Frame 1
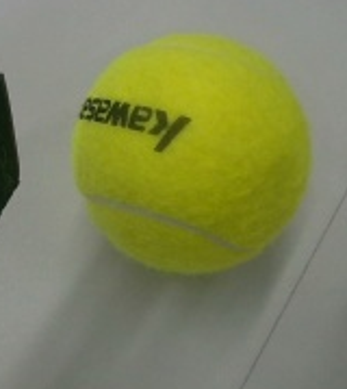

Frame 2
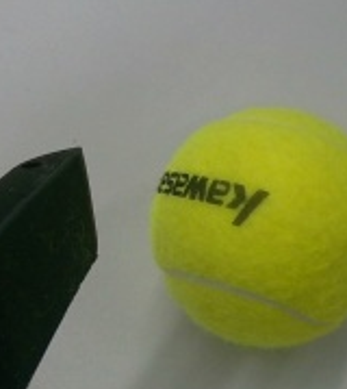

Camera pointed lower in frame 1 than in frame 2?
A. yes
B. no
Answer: A
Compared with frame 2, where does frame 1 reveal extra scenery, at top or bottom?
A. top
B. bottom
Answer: B
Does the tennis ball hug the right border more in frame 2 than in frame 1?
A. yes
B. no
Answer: A
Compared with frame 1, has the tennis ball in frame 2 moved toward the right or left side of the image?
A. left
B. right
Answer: B
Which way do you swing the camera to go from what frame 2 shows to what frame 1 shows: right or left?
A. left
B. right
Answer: B
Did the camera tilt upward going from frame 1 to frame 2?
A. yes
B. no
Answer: A
